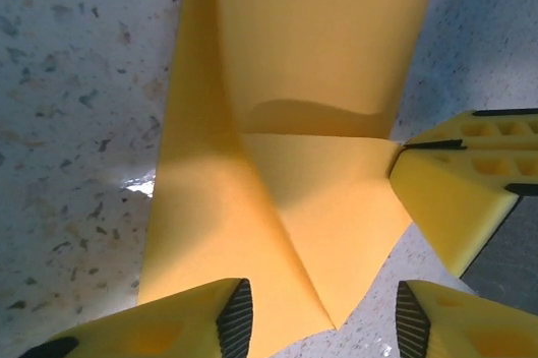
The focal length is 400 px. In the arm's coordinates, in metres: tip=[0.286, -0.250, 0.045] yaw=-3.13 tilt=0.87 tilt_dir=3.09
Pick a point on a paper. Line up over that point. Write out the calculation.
Paper: pixel (294, 214)
Spot straight below the gripper: (234, 236)
Offset right in the image ~ 0.020 m
Offset up in the image ~ -0.001 m
Image right, in the arm's axes = (cos(yaw), sin(yaw)) = (cos(-3.13), sin(-3.13)) = (-1.000, -0.012)
Image up, in the arm's axes = (-sin(yaw), cos(yaw)) = (0.012, -1.000)
Move = offset right * image right + offset up * image up = 0.020 * (-1.000, -0.012) + (-0.001) * (0.012, -1.000) = (-0.020, 0.001) m
Goal = tip + move = (0.286, -0.250) + (-0.020, 0.001) = (0.266, -0.249) m
Length of the move = sqrt((-0.020)**2 + 0.001**2) = 0.02002 m
Lined up before moving (within 0.02 m)? 0.02002 >= 0.02, so no
